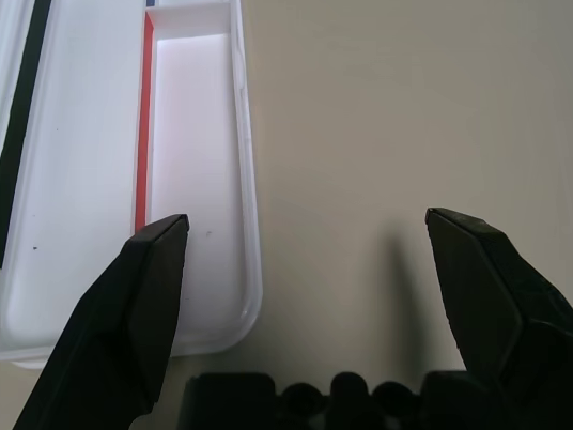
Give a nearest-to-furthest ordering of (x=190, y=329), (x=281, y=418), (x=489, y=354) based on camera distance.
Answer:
(x=281, y=418), (x=489, y=354), (x=190, y=329)

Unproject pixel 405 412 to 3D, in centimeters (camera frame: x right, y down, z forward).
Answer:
(1.8, 2.9, 6.3)

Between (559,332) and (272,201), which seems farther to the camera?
(272,201)

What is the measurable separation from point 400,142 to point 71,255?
4.82 inches

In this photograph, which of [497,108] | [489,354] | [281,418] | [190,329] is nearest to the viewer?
[281,418]

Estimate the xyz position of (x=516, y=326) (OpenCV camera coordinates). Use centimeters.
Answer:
(4.1, 2.0, 7.7)

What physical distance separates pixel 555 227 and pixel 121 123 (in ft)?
0.53

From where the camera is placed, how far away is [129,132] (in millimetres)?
160

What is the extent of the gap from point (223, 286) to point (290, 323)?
0.03 meters

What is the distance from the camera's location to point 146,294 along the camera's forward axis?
8.8cm

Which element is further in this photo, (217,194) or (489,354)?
(217,194)

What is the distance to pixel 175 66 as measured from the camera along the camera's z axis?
17.6cm

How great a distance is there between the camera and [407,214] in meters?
0.14

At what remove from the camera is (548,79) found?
17.3cm

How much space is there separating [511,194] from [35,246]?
167mm

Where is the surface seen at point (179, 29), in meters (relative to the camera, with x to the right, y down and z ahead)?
(-0.047, -0.081, 0.182)

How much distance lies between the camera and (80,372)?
6.8cm

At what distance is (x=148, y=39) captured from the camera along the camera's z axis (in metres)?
0.17

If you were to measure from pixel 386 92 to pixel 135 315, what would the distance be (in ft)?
0.42

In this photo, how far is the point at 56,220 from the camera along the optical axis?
0.479 feet

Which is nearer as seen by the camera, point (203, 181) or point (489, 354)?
point (489, 354)

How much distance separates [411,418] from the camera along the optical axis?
6.1 centimetres

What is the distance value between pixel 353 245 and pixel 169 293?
0.06 meters
